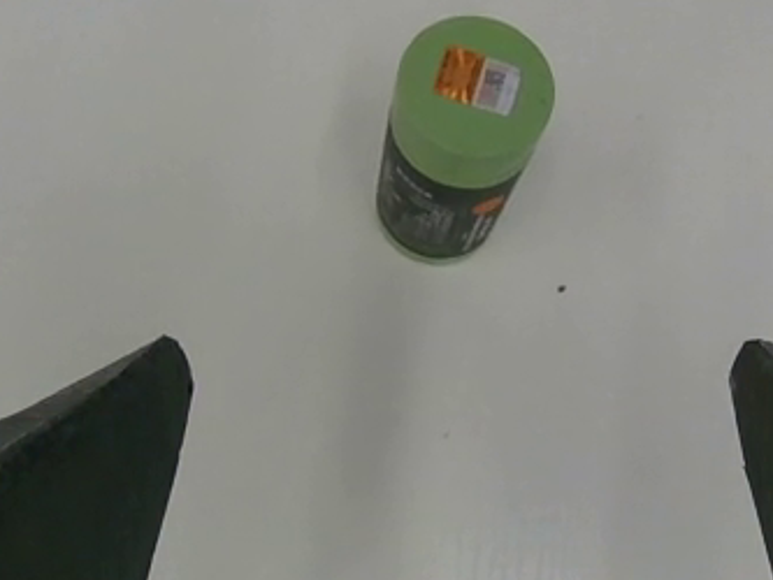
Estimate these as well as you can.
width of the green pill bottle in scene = 1.8 in
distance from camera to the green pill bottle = 11.0 in
